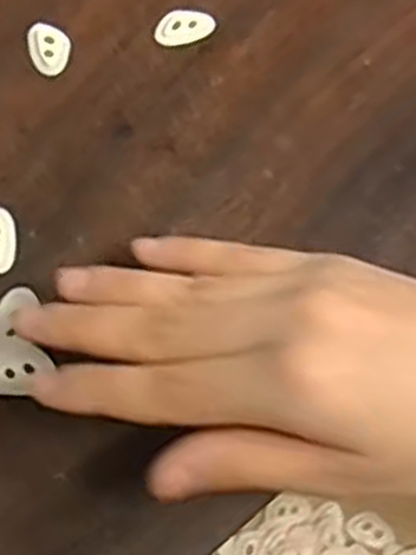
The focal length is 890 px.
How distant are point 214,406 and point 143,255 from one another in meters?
0.068

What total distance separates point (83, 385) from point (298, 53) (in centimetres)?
18.0

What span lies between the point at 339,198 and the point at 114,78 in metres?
0.106

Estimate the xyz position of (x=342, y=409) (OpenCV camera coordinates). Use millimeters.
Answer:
(38, 37, 266)

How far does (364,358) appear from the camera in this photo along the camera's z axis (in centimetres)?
26.6

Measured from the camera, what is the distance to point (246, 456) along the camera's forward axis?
27.5 cm

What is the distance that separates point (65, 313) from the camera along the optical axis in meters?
0.290

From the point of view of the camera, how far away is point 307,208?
355 millimetres

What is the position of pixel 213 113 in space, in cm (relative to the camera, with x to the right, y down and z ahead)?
(0.2, -6.8, 36.6)

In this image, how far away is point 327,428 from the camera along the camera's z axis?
267 mm

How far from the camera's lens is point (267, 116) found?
14.47 inches

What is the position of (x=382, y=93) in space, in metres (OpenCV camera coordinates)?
(0.073, -0.077, 0.376)

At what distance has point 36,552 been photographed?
0.305 metres

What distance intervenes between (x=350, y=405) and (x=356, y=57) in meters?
0.175

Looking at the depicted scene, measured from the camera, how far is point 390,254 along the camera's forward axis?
352mm

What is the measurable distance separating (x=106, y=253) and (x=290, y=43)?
0.125m

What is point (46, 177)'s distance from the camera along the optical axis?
35.2 centimetres
